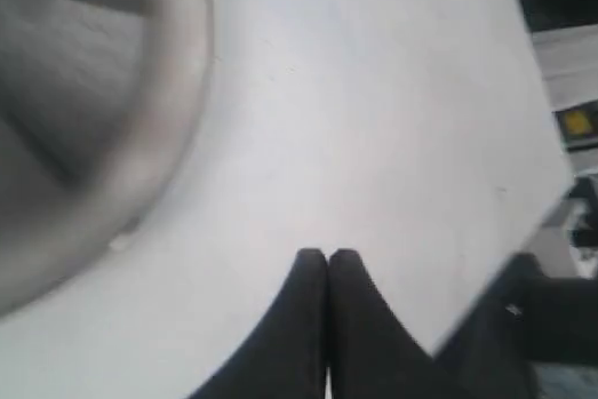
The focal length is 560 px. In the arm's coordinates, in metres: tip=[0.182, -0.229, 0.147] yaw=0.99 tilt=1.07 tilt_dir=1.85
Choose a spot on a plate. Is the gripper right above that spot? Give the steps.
Plate: at (128, 166)
Going straight down, the gripper lands at: (45, 318)
Gap right in the image ≈ 0.022 m
Gap up in the image ≈ 0.060 m
Image right, in the arm's axes = (cos(yaw), sin(yaw)) = (cos(0.99), sin(0.99)) = (0.549, 0.836)
Image up, in the arm's axes = (-sin(yaw), cos(yaw)) = (-0.836, 0.549)
Move = gap right × image right + gap up × image up = 0.022 × (0.549, 0.836) + 0.060 × (-0.836, 0.549) = (-0.038, 0.051) m
New position = tip + move = (0.182, -0.229) + (-0.038, 0.051) = (0.144, -0.178) m
Length of the move = √((-0.038)² + 0.051²) = 0.064 m
Lined up (within 0.02 m)? 0.064 ≥ 0.02, so no
